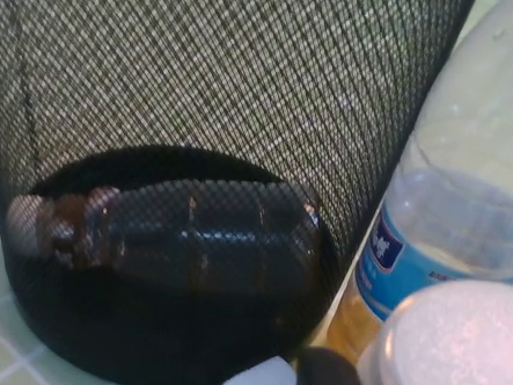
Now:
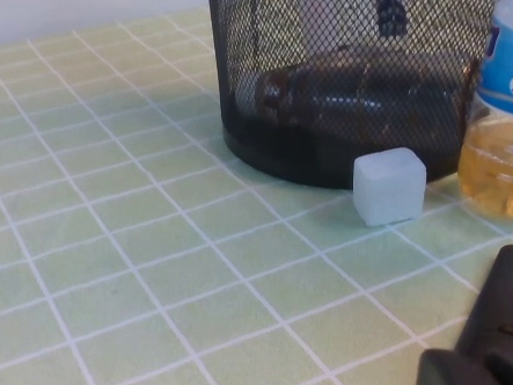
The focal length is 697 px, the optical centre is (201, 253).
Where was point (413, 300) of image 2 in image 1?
out of view
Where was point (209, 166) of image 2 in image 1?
[4, 366]
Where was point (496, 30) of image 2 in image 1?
[397, 244]
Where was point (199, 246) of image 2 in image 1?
out of view
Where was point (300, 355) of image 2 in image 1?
out of view
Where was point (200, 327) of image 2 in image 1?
out of view
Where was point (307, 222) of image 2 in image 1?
out of view
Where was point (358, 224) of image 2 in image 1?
out of view
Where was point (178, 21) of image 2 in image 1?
out of view
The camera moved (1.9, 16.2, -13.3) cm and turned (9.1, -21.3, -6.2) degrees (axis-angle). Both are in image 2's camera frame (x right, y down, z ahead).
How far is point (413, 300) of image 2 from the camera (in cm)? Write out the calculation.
In image 1: out of view, so can't triangulate
Estimated depth ≈ 34.5 cm
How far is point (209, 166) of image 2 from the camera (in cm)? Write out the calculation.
In image 1: (4, 366)
Lens distortion: small
With the camera's turn undone = (4, 366) rotated by (-9.1, 21.3, 6.2) degrees = (249, 470)
Parallax in y = 470 − 166 = 304 px
Pixels from centre = 470 − 253 = 217 px
Depth = (focal length × move down − pixels from centre × move ahead) ÷ parallax = (697 × 16.2 − 217 × (-13.3)) ÷ 304 = (11291.4 − (-2886.1)) ÷ 304 = 14177.5 ÷ 304 = 46.6 cm
